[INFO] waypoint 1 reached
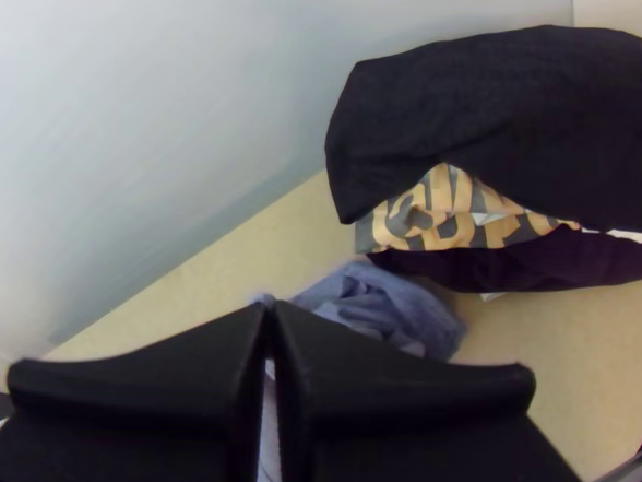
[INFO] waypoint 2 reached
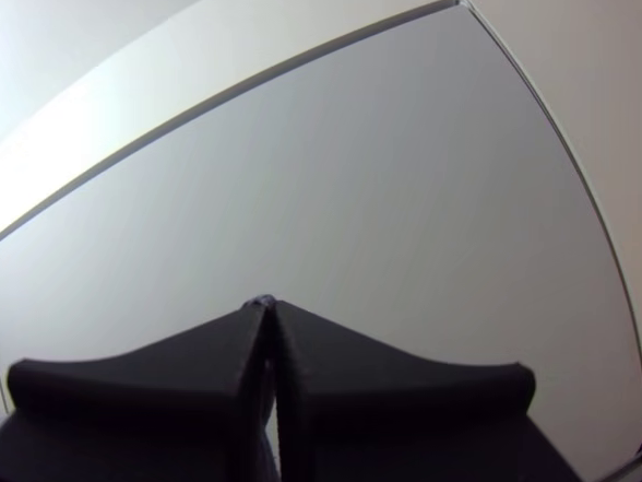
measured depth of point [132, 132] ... 94.8 cm
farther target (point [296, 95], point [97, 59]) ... point [97, 59]
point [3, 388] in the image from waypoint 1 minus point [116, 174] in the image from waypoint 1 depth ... 60.7 cm
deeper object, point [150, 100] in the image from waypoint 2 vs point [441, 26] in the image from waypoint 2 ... point [150, 100] in the image from waypoint 2
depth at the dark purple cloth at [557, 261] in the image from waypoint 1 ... 27.7 cm
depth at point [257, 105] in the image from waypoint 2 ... 87.0 cm
